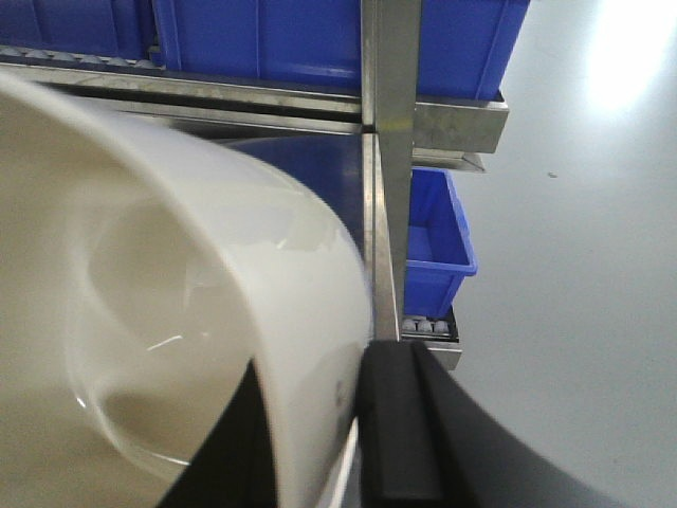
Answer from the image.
- Which is further into the scene, the small blue crate near (434,243) or the white bin near (159,265)?
[A] the white bin
[B] the small blue crate
- B
- Range to the spot at pixel (569,84)?
[A] 0.6m
[B] 1.2m
[C] 4.1m
[D] 2.2m
- D
- In this picture, how far from the camera is the upright post near (391,106)?
[A] 0.6m
[B] 1.8m
[C] 1.0m
- A
- Let me know whether the spot at pixel (642,36) is farther from the camera than 1.3m.
[A] No
[B] Yes
- B
- Which has the larger distance to the camera, the spot at pixel (16,204) or the spot at pixel (528,381)?
[A] the spot at pixel (16,204)
[B] the spot at pixel (528,381)
- B
